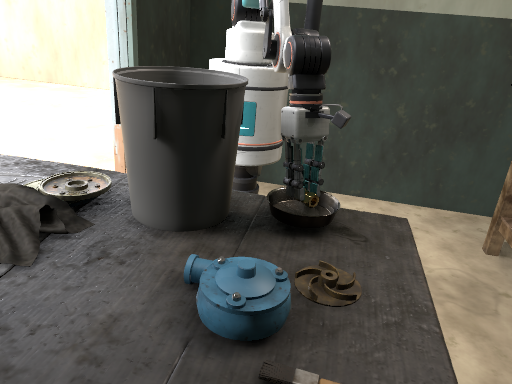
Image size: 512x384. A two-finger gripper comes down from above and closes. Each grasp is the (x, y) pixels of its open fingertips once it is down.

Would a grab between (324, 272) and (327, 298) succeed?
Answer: Yes

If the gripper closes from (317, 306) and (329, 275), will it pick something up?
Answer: Yes

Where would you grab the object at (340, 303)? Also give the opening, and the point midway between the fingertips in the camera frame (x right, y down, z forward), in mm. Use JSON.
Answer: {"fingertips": [[349, 274], [351, 307]], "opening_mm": 85, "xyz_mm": [143, 149, 605]}

